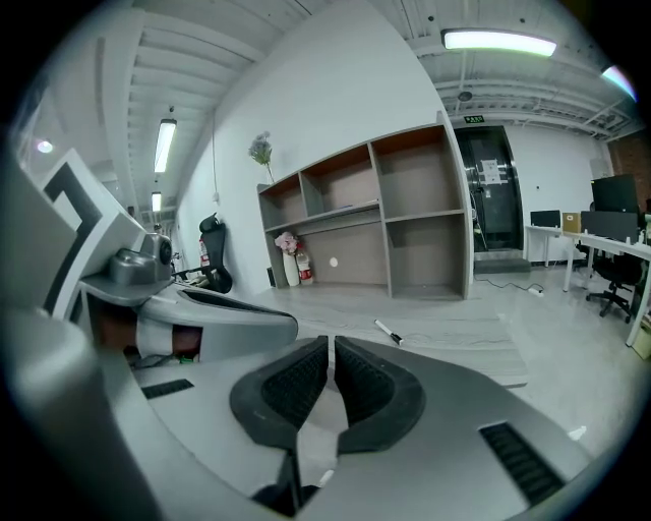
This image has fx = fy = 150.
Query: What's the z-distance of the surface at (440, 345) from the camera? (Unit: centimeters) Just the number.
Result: 25.3
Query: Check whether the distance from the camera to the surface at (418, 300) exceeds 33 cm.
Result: Yes
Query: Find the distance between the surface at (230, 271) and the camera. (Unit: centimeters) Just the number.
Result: 148.6
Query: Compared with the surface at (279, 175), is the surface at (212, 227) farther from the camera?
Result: Yes
